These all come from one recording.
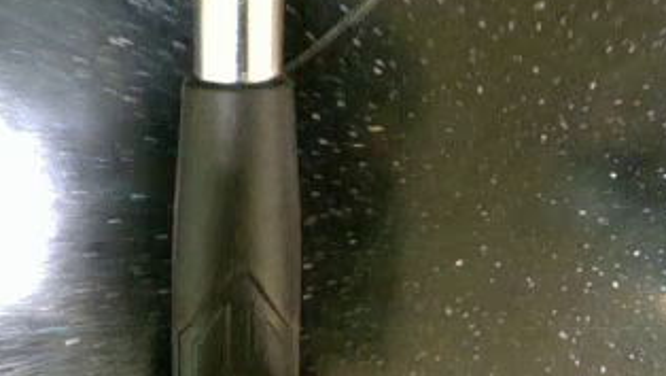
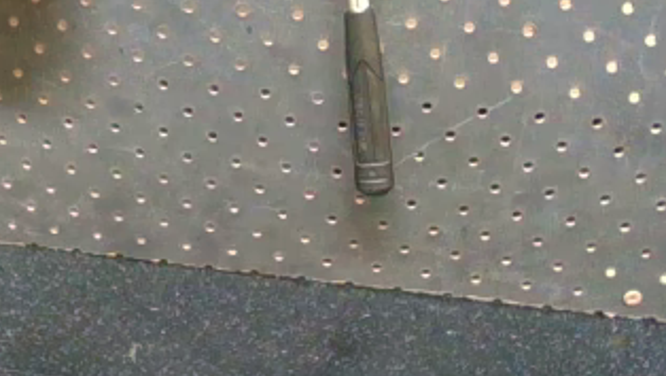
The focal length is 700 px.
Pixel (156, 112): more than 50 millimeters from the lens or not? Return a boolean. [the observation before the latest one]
true
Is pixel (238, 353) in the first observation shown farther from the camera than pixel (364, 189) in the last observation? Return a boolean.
false
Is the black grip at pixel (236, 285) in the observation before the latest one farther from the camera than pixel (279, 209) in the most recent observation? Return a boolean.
false
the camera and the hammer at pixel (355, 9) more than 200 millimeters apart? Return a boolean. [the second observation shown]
true
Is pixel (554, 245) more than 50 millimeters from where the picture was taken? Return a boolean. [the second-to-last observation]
true
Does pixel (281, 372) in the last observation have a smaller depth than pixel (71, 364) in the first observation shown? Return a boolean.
false
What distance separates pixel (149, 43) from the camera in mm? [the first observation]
84
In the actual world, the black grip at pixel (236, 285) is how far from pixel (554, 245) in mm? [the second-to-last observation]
47
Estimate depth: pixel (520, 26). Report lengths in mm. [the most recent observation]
320
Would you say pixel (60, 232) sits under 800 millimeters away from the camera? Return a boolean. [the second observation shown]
true
